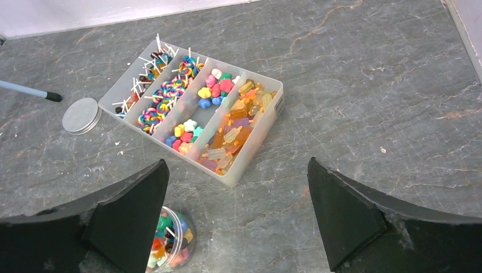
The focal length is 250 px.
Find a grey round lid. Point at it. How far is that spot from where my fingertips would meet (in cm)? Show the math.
Where the fingertips would meet: at (237, 165), depth ≈ 15.0 cm
Grey round lid: at (82, 114), depth ≈ 50.1 cm
Forward = object depth - fingertip depth = 50.1 - 15.0 = 35.1 cm
Right of the fingertips ≈ -32.1 cm
Down from the fingertips ≈ -6.5 cm
Distance = √(forward² + right² + down²) = √(35.1² + (-32.1)² + (-6.5)²) = 48.0 cm
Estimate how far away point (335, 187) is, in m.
0.105
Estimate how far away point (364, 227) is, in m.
0.081
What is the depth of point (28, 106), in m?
0.568
